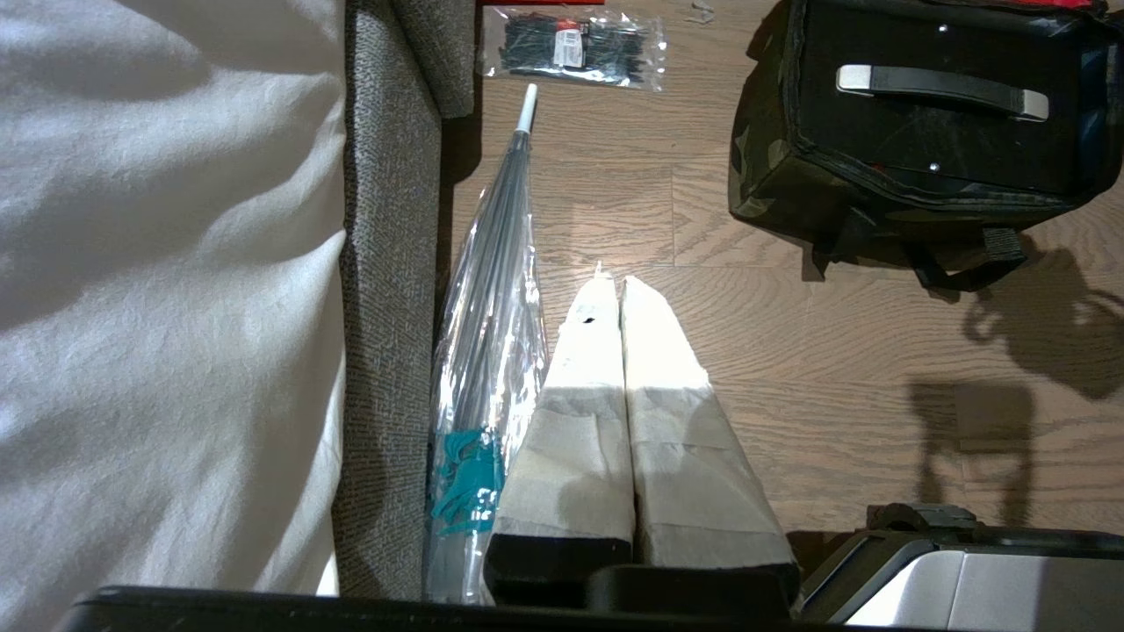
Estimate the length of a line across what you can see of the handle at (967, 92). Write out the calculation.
Actual size ≈ 19.7 cm
Edges: (837, 72), (1048, 105)
Size in pixels = √((1048 − 837)² + (105 − 72)²) = 214 px
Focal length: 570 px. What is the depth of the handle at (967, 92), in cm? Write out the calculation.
Depth = focal length × actual size / size in pixels = 570 × 19.7 / 214 = 52.5 cm
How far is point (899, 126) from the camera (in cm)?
53.2
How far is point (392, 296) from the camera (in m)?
0.409
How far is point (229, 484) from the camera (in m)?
0.205
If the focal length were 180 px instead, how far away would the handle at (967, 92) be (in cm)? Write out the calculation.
Depth = focal length × actual size / size in pixels = 180 × 19.7 / 214 = 16.6 cm
